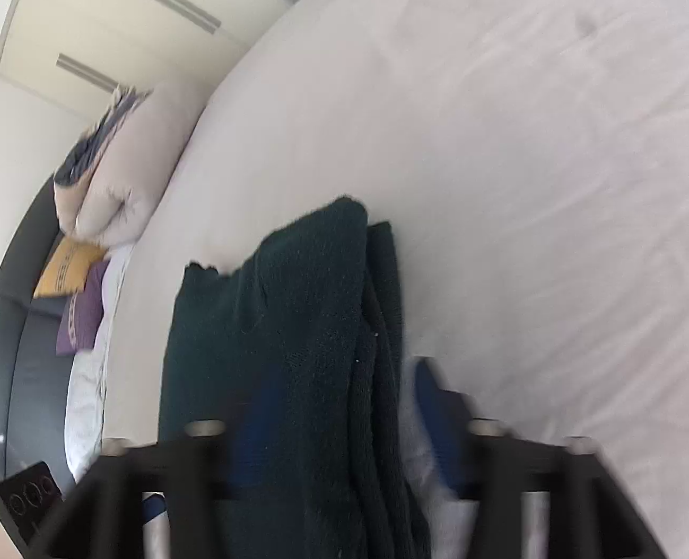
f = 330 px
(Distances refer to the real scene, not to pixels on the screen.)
Query: Please determine how far apart point <564, 480> and point <210, 30> are.
Result: 224.5 cm.
Query: Who's farther from the camera here, point <147, 217> or point <210, 30>?
Result: Point <210, 30>.
Query: Which sits further from the lens, point <99, 275> or point <251, 24>?
Result: Point <251, 24>.
Query: How far is point <130, 115> from me, looking through this camera?
Result: 91.4 cm.
Query: depth from camera for point <564, 480>
Result: 5.6 cm.
Query: depth from camera for point <82, 187>
Result: 83.0 cm.
Query: Distance from point <99, 275> to point <130, 115>?
Result: 68.0 cm.
